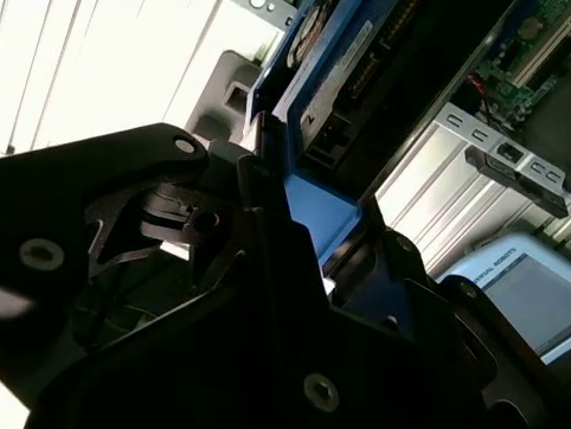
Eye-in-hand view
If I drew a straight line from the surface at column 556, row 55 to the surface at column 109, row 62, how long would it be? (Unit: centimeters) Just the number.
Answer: 43.6
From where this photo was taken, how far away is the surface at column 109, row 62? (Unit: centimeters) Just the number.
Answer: 46.6
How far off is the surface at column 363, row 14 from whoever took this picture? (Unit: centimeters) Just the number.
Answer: 13.7
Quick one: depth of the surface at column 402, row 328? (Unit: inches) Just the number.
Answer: 3.9
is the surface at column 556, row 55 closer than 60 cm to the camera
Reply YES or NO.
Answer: YES
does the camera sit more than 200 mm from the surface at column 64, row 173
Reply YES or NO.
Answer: NO
